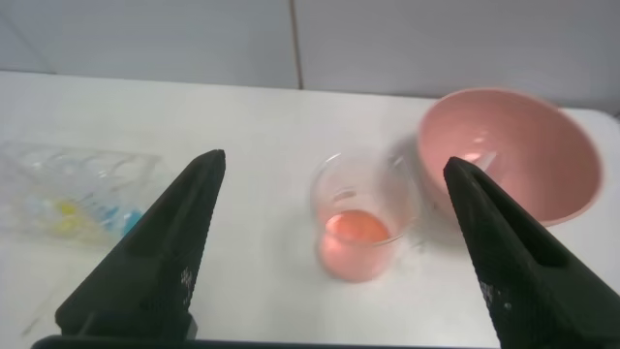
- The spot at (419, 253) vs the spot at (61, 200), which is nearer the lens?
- the spot at (419, 253)
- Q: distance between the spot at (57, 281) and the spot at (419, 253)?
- 361 mm
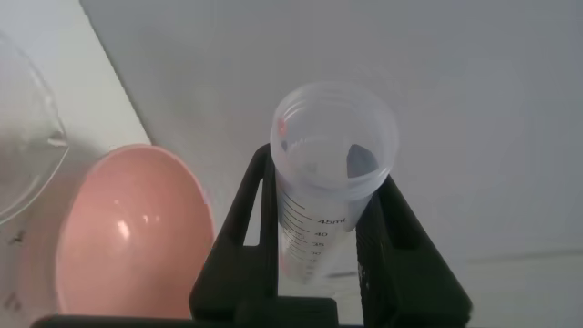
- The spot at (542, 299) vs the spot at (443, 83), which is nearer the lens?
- the spot at (443, 83)
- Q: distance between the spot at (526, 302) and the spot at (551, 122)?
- 235 mm
